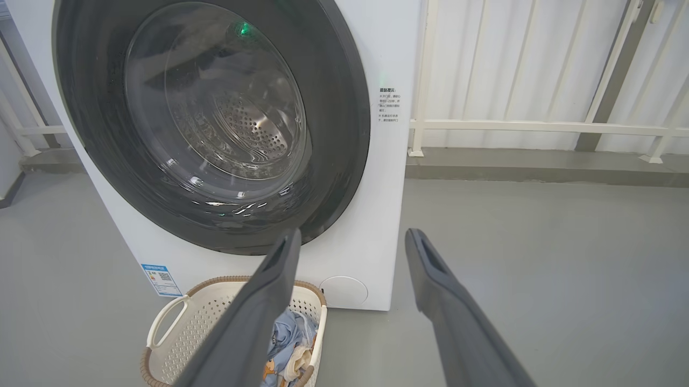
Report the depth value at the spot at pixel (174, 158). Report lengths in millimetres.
Approximately 469 mm.
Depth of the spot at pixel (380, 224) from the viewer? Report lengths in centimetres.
Approximately 46.9 cm.
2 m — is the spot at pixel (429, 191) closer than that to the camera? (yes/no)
Yes.
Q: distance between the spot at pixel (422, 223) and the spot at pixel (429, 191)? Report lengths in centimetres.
Approximately 24.3 cm.
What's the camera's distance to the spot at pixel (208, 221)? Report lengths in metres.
Approximately 0.466 m.
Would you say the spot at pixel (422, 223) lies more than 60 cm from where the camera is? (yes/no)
Yes.
